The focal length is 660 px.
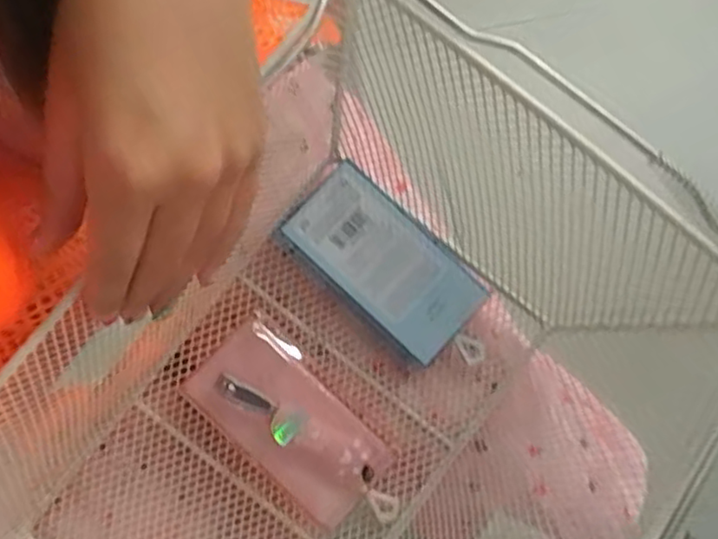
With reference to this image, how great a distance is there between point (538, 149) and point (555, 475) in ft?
0.71

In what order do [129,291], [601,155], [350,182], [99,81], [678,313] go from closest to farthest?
[99,81], [129,291], [601,155], [678,313], [350,182]

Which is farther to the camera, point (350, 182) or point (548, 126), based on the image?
point (350, 182)

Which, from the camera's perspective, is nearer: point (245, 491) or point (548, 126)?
point (548, 126)

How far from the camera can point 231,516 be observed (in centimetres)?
39.6

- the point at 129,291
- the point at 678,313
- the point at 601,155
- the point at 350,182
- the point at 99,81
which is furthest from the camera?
the point at 350,182

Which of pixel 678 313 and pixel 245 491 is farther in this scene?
pixel 245 491

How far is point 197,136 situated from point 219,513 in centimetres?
27.5

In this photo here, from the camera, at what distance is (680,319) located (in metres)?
0.33

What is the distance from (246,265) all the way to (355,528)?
0.17m

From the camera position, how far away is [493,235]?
15.32 inches

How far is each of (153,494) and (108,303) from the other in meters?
0.20

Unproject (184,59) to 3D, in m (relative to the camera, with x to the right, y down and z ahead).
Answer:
(-0.054, -0.065, 0.199)

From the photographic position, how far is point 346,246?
39.3 centimetres

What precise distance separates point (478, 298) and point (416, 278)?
0.04m

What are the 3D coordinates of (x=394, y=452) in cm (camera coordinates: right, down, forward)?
(2.2, 11.3, 41.1)

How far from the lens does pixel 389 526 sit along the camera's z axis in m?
0.40

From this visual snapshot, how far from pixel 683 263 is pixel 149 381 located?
291 millimetres

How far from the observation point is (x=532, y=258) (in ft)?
1.25

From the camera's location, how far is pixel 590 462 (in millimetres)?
427

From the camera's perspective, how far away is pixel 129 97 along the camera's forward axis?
0.19 meters

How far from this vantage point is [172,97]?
195mm

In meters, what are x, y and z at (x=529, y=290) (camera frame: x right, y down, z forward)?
(0.103, 0.013, 0.409)
